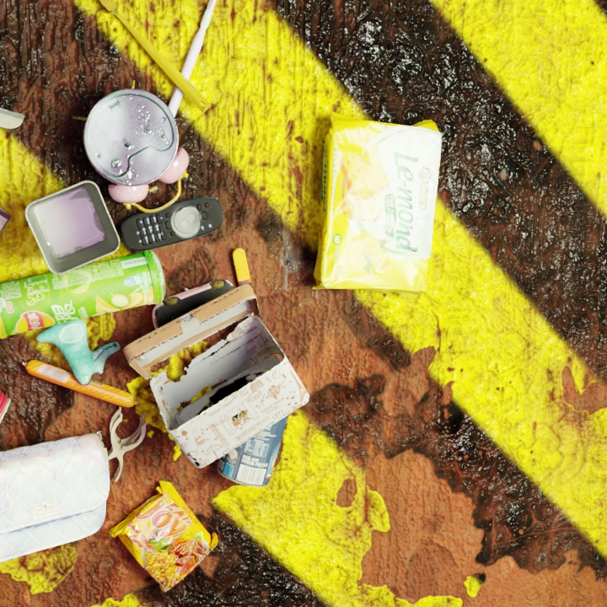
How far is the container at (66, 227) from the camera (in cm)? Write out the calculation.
Edges: (36, 242), (109, 212)
Physical span ≈ 9.6 cm
Span in pixels = √((109 - 36)² + (242 - 212)²) = 79 px
Focal length ≈ 770 px
Distance = focal length · physical span / span in pixels = 770 · 9.6 / 79 = 93.6 cm
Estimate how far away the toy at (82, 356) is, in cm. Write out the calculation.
Edges: (53, 325), (102, 373)
Physical span ≈ 8.9 cm
Span in pixels = √((102 - 53)² + (373 - 325)²) = 69 px
Distance = focal length · physical span / span in pixels = 770 · 8.9 / 69 = 99.3 cm
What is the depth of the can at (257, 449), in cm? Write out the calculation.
Edges: (217, 467), (287, 421)
Physical span ≈ 11.5 cm
Span in pixels = √((287 - 217)² + (467 - 421)²) = 84 px
Distance = focal length · physical span / span in pixels = 770 · 11.5 / 84 = 105.4 cm
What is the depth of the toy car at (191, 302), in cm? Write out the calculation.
Edges: (152, 318), (227, 280)
Physical span ≈ 11.2 cm
Span in pixels = √((227 - 152)² + (318 - 280)²) = 84 px
Distance = focal length · physical span / span in pixels = 770 · 11.2 / 84 = 102.7 cm
